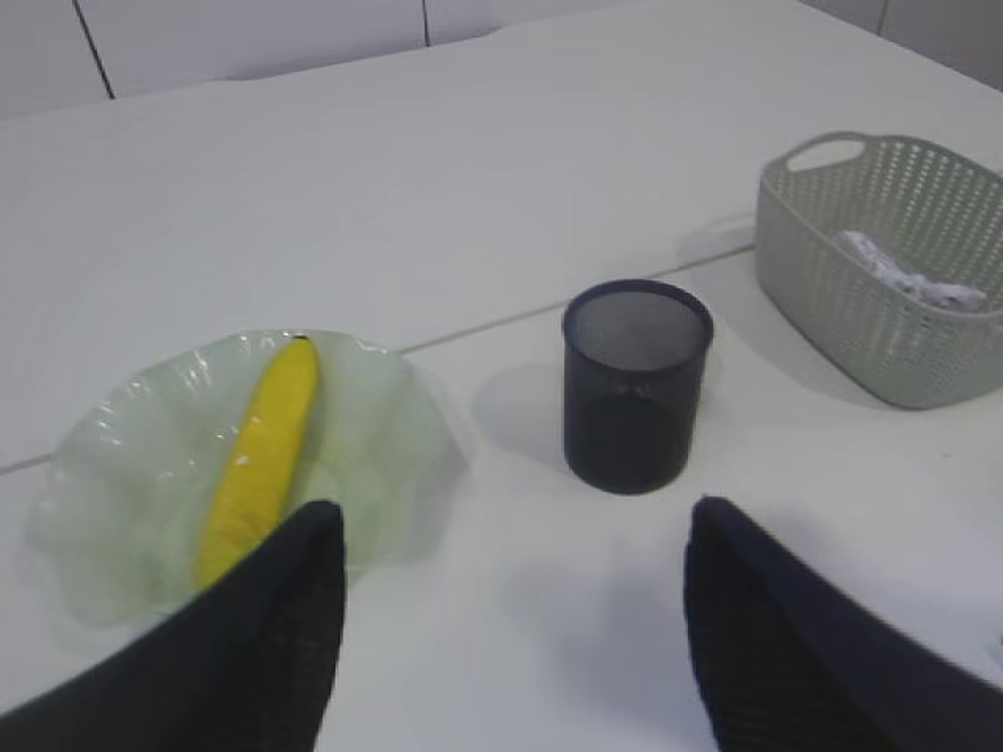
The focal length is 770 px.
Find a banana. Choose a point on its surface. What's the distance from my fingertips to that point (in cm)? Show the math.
Where the fingertips would meet: at (516, 553), depth ≈ 12.0 cm
Banana: at (248, 502), depth ≈ 41.9 cm
Forward = object depth - fingertip depth = 41.9 - 12.0 = 29.9 cm
Right of the fingertips ≈ -14.0 cm
Down from the fingertips ≈ 5.1 cm
Distance = √(forward² + right² + down²) = √(29.9² + (-14.0)² + 5.1²) = 33.4 cm
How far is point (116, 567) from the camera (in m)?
0.412
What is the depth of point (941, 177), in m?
0.580
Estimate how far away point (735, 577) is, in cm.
9.7
